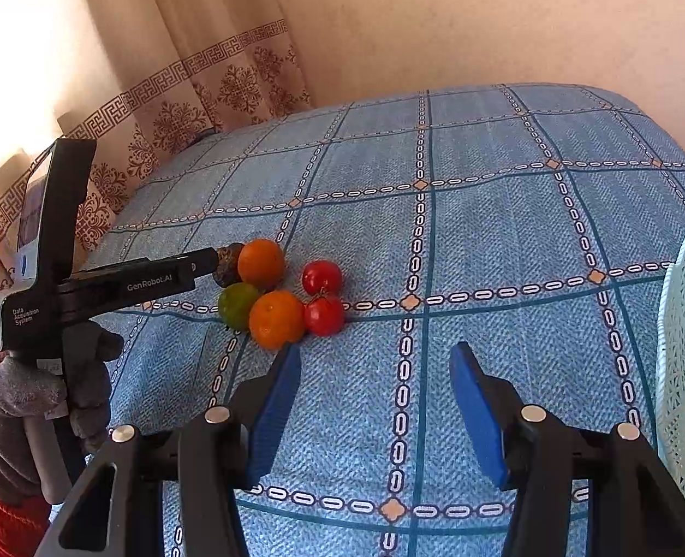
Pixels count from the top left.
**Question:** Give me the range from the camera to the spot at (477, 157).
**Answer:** 0.295 m.

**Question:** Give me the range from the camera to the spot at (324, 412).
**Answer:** 0.184 m.

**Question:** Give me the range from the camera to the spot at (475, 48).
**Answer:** 0.816 m.

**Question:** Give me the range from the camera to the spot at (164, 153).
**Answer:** 0.639 m.

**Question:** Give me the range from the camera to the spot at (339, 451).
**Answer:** 0.165 m.

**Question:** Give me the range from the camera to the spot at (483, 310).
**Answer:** 0.193 m.

